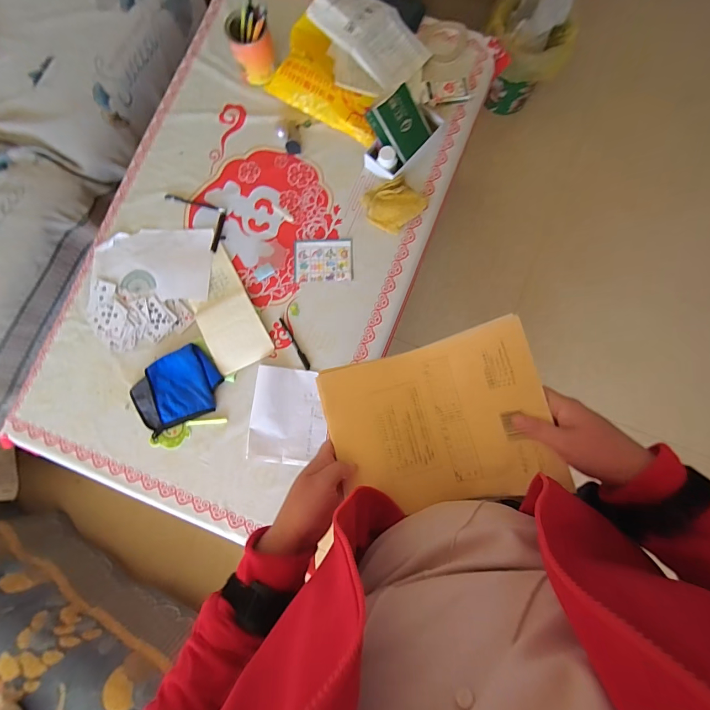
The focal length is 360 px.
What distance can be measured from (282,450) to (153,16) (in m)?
1.313

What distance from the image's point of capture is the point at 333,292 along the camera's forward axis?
81.9 centimetres

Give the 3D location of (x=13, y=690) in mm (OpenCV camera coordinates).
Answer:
(-746, 732, 777)

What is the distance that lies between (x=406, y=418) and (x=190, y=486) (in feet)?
1.912

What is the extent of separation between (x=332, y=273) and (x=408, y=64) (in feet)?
1.677

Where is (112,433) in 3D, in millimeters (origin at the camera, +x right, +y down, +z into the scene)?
(-540, 176, 794)

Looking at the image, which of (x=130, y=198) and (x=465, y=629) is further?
(x=130, y=198)

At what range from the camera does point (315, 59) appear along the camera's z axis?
0.806 metres

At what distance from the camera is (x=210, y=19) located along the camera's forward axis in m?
0.904

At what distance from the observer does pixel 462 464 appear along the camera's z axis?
41.0cm

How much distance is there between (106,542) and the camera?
45.28 inches

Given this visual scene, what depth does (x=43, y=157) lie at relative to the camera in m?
1.016

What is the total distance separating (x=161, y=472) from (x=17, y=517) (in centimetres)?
74.0

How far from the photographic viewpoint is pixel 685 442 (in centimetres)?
144.8

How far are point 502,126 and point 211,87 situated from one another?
997 millimetres

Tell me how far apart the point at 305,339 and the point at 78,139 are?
93.2 centimetres

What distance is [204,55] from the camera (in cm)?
89.9

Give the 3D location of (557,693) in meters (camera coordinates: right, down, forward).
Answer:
(0.091, 0.152, 0.160)

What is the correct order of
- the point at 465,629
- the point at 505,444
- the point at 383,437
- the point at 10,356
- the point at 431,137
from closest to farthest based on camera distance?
the point at 465,629
the point at 505,444
the point at 383,437
the point at 431,137
the point at 10,356

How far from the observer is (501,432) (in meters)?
0.385

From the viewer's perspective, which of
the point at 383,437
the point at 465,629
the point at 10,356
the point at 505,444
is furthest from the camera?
the point at 10,356

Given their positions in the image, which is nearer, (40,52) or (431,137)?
(431,137)
